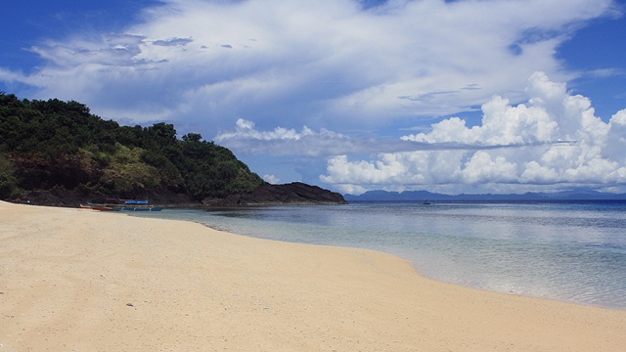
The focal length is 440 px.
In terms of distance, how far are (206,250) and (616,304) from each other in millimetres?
11525

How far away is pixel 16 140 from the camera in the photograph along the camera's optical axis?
213ft

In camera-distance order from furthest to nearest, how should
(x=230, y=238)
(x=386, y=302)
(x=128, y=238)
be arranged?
(x=230, y=238) > (x=128, y=238) > (x=386, y=302)

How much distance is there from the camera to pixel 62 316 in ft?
19.6

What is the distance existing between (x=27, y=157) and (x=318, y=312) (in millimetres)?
70154

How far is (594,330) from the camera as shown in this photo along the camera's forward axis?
8.37 m

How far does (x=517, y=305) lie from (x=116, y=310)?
856cm

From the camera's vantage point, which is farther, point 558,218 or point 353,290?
point 558,218

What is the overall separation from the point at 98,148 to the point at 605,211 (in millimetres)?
90777

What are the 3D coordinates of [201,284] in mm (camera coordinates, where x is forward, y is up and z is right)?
(8852, -2187, -2266)

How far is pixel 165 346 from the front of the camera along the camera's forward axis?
543 centimetres

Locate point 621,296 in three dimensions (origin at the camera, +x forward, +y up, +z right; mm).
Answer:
(11656, -3219, 8222)

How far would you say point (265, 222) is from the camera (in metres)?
40.4

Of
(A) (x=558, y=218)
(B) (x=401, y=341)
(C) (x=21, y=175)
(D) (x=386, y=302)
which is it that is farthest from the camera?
(C) (x=21, y=175)

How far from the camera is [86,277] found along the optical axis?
324 inches

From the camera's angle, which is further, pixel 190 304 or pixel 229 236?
pixel 229 236

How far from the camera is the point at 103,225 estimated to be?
19453 millimetres

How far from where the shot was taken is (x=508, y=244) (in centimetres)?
2353

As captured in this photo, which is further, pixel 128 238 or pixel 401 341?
pixel 128 238

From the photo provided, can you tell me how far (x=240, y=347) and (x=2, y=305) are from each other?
3.42 metres

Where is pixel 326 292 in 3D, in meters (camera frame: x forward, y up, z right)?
(9.37, -2.50, 0.28)

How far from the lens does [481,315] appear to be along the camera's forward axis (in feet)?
29.3

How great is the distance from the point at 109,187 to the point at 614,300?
75.8m
